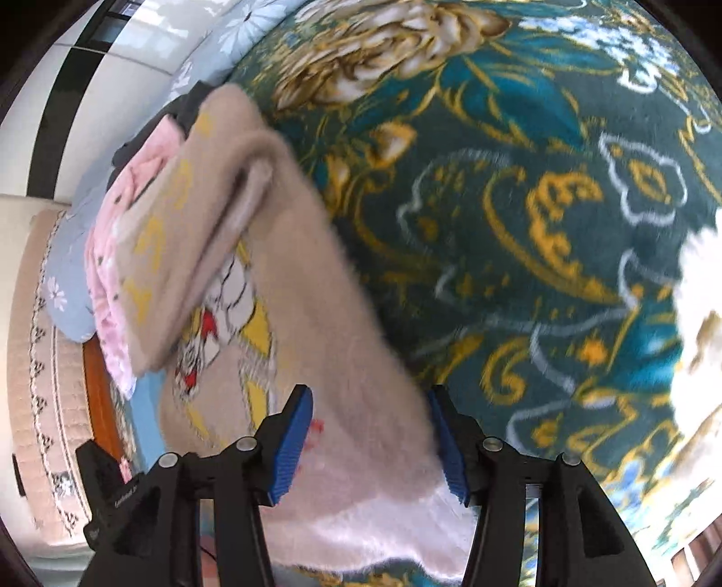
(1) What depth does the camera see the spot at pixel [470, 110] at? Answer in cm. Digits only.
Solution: 11.3
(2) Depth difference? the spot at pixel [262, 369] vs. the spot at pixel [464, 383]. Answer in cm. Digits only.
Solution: 4.6
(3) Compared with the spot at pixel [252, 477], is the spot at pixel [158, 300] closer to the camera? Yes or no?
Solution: No.
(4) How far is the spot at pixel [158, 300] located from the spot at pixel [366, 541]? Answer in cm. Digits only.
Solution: 26.6
